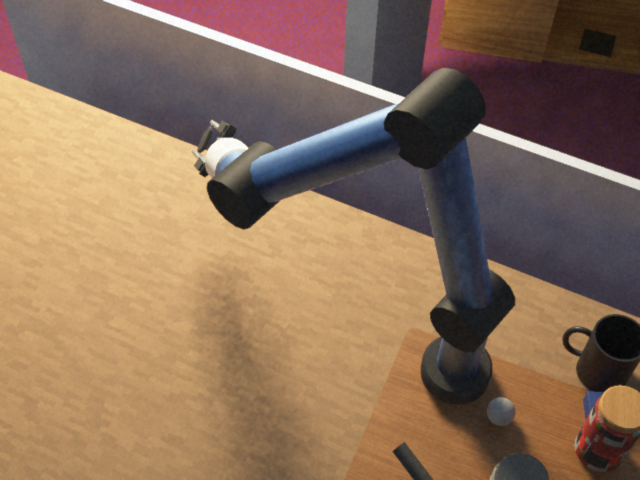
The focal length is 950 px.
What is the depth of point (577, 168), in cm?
159.0
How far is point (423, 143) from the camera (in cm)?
110.3
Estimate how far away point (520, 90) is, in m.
2.83
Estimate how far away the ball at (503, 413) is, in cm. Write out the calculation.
Real span ~ 4.1 cm
Endpoints: (491, 401), (511, 421)
Apparent span = sqrt((511 - 491)**2 + (421 - 401)**2) = 28 px
Distance from the camera = focal length * real span / apparent span = 950 * 4.1 / 28 = 139.1 cm
